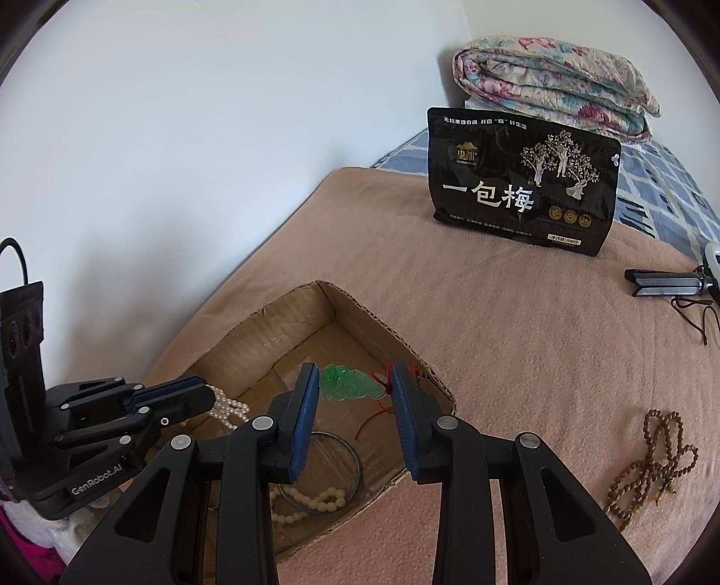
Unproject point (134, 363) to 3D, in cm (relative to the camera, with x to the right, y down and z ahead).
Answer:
(-32.5, 9.6, 30.4)

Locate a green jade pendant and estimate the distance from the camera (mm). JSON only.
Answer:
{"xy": [348, 382], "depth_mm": 122}

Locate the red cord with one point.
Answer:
(381, 411)

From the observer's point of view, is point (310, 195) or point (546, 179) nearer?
point (546, 179)

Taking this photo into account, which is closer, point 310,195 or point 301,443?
point 301,443

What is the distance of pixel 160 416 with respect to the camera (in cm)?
11.6

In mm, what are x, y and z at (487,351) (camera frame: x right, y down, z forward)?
(118, 47, 223)

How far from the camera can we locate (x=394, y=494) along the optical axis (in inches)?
6.58

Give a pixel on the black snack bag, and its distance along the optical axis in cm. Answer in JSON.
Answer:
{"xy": [522, 184], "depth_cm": 25.2}

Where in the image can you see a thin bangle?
(335, 468)

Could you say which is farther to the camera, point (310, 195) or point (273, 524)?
point (310, 195)

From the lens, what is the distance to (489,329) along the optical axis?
23.6cm

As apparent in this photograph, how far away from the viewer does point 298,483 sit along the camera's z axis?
183 mm

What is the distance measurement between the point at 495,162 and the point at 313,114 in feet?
1.096

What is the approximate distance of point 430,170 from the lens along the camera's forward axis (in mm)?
300

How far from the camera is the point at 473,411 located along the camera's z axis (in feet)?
0.634

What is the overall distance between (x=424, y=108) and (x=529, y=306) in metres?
0.723

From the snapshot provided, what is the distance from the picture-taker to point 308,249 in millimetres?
380

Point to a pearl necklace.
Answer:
[228, 407]

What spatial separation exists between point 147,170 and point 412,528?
0.459 meters

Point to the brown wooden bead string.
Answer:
(648, 463)

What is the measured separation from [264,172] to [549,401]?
0.470 meters

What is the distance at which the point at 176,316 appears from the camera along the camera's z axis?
0.350 meters
